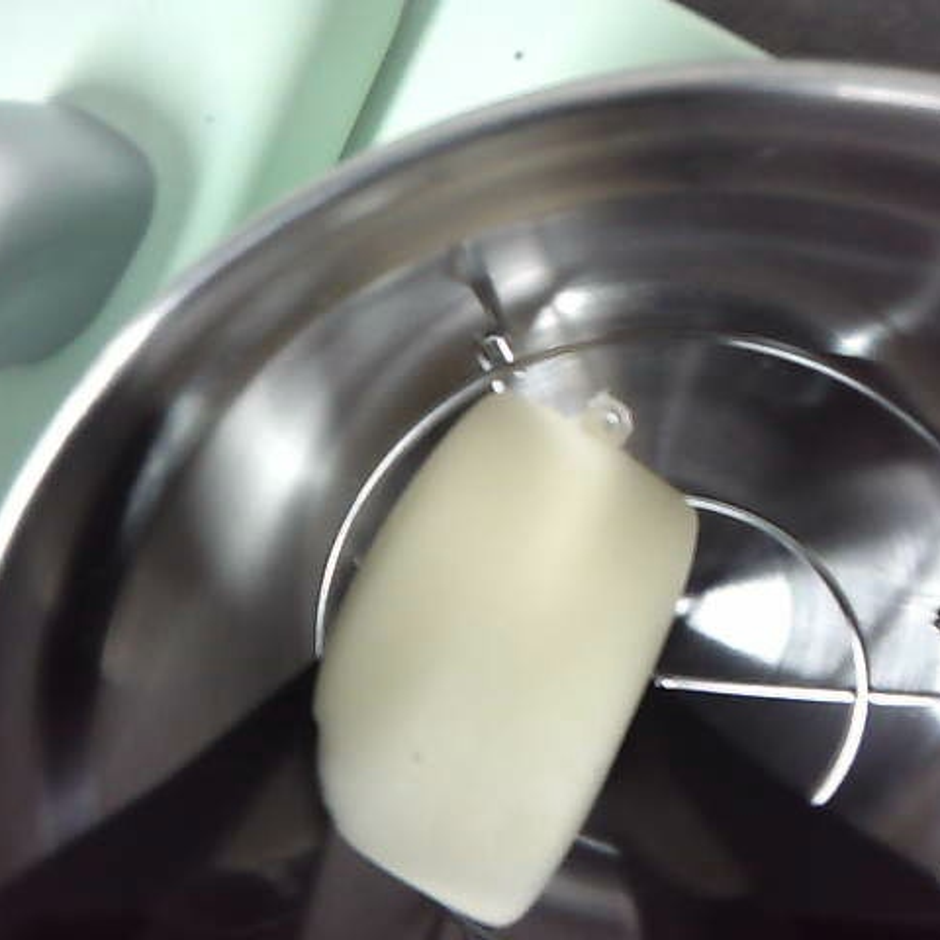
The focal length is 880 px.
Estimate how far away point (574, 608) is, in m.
0.093
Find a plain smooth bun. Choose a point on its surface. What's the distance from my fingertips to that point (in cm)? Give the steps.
Where the fingertips would meet: pixel (473, 679), depth ≈ 12.3 cm
Plain smooth bun: pixel (500, 668), depth ≈ 9.1 cm
Forward = object depth − fingertip depth = 9.1 − 12.3 = -3.2 cm
Right of the fingertips ≈ 0.3 cm
Down from the fingertips ≈ -0.9 cm
Straight-line distance = √(forward² + right² + down²) = √((-3.2)² + 0.3² + (-0.9)²) = 3.3 cm
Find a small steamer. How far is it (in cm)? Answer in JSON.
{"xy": [198, 510], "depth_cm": 11.8}
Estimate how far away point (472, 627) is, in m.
0.091
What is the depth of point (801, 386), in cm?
14.1
